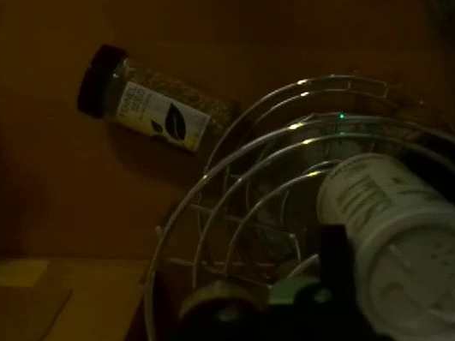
- Please, the length of the dark-lidded jar?
- 86 mm
- Set the gripper width for the dark-lidded jar: how wide is it?
- 39 mm
